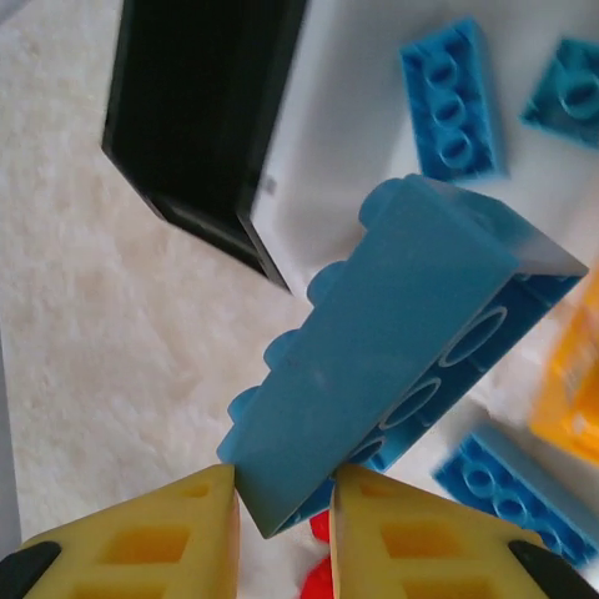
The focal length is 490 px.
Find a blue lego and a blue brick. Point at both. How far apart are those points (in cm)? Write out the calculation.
Blue lego: pixel (491, 477), depth ~ 21.3 cm
Blue brick: pixel (447, 65), depth ~ 20.3 cm
Offset in the image plane ~ 17.7 cm
Depth offset = 21.3 - 20.3 = 1.0 cm
Distance = sqrt(offset in the image plane**2 + depth offset**2) = sqrt(17.7**2 + 1.0**2) = 17.7 cm
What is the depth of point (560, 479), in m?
0.21
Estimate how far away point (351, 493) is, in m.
0.08
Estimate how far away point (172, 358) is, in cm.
37.7
